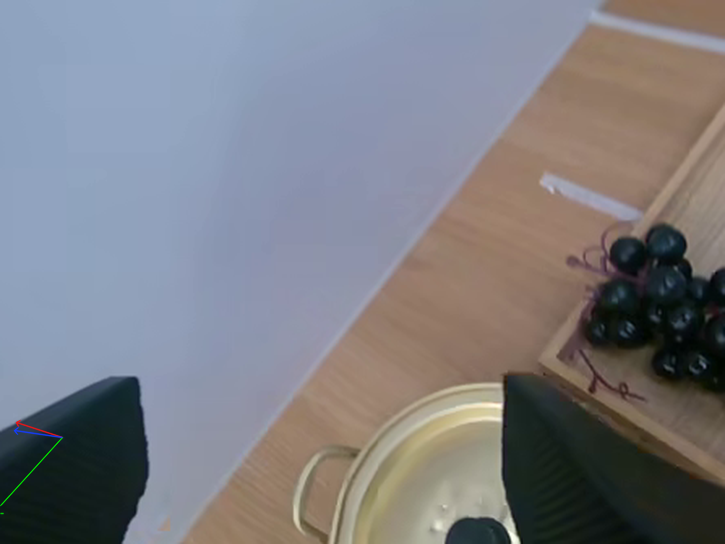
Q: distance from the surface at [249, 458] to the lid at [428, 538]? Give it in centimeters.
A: Roughly 18.7 centimetres
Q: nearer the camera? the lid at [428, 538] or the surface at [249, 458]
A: The lid at [428, 538]
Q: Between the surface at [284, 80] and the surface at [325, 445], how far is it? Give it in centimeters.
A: Roughly 24.7 centimetres
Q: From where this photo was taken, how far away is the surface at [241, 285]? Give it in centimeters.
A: Roughly 40.9 centimetres
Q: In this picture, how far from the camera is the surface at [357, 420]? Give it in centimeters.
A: Roughly 44.1 centimetres
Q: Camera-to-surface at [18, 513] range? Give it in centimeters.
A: Roughly 8.1 centimetres
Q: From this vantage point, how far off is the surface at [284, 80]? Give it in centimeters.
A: Roughly 35.4 centimetres
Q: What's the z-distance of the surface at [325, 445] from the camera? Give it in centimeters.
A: Roughly 44.3 centimetres
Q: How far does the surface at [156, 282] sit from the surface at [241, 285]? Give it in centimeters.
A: Roughly 6.2 centimetres
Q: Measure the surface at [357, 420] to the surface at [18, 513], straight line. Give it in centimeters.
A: Roughly 37.0 centimetres
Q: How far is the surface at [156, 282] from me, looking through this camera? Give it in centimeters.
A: Roughly 36.0 centimetres
